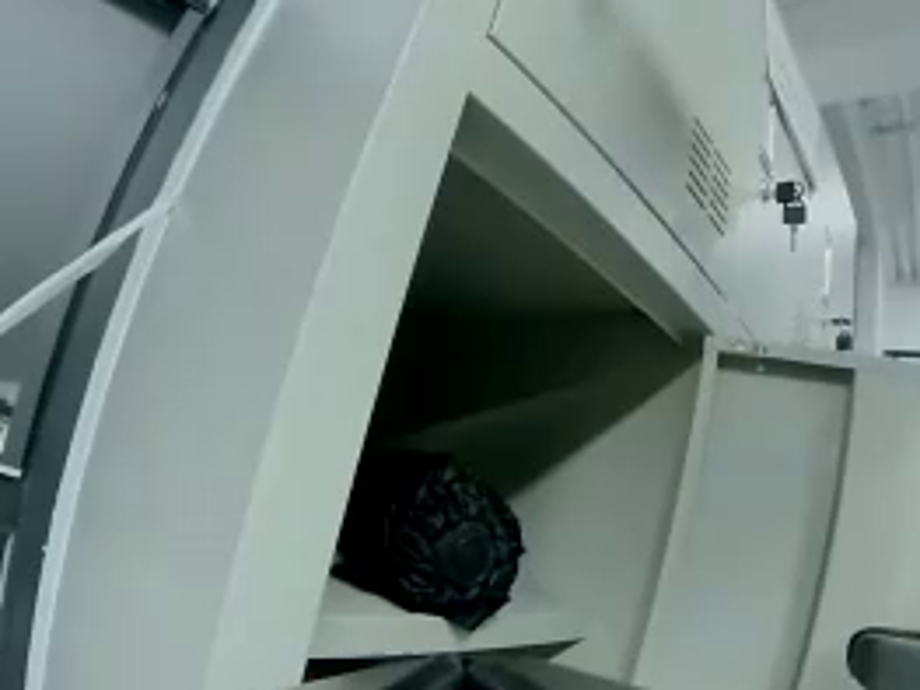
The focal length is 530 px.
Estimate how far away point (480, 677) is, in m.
0.096
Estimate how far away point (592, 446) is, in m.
0.384
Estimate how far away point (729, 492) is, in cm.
30.4
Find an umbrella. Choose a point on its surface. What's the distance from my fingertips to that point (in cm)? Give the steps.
Where the fingertips would meet: at (488, 652), depth ~ 11.0 cm
Umbrella: at (428, 544), depth ~ 24.0 cm
Forward = object depth - fingertip depth = 24.0 - 11.0 = 13.0 cm
Right of the fingertips ~ -1.9 cm
Down from the fingertips ~ 0.9 cm
Straight-line distance = sqrt(forward**2 + right**2 + down**2) = sqrt(13.0**2 + (-1.9)**2 + 0.9**2) = 13.2 cm
